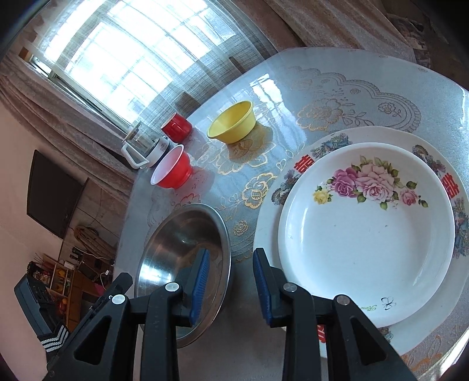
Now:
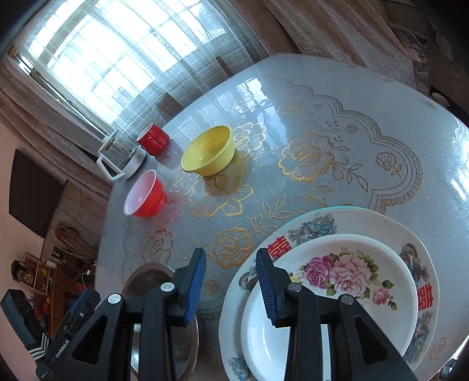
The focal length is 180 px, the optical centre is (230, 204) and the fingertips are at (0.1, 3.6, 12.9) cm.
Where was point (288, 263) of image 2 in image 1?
[315, 174]
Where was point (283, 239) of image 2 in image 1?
[307, 157]
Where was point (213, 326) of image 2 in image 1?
[244, 267]
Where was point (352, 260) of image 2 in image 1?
[373, 169]
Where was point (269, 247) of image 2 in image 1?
[296, 165]
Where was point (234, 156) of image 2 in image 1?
[255, 125]
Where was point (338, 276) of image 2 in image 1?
[364, 184]
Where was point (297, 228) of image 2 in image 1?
[318, 147]
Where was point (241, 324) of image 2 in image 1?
[278, 232]
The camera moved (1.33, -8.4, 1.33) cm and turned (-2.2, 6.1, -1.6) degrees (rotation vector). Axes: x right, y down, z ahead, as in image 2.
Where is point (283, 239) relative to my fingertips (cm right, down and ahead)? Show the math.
Match in image 1: (307, 157)
Lens distortion: small
Without the rotation = (307, 157) rotated by (2.2, -6.1, 1.6) degrees = (287, 153)
Disparity in y = 153 - 239 = -86 px
Pixels from centre = 153 - 204 = -51 px
Depth = (focal length · move down - pixels from centre · move ahead) / disparity = (180 · (-8.4) - (-51) · 1.33) / (-86) = (-1512 - (-67.83)) / (-86) = -1444.17 / (-86) = 16.8 cm
Right of the camera ≈ 5.1 cm
Down from the camera ≈ 3.4 cm
Offset = (right, down, depth) - fingertips = (5.1, 3.4, 16.8) - (0.1, 3.6, 12.9) = (5.0, -0.2, 3.9) cm
Between the fingers? no
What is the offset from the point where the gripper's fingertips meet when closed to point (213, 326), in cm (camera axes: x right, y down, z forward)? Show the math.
Match in image 1: (244, 267)
Lens distortion: too large to triangulate
Estimated depth ≈ 18.1 cm
Right of the camera ≈ -2.0 cm
Down from the camera ≈ 14.8 cm
Offset = (right, down, depth) - fingertips = (-2.0, 14.8, 18.1) - (0.1, 3.6, 12.9) = (-2.1, 11.2, 5.2) cm
Between the fingers? no
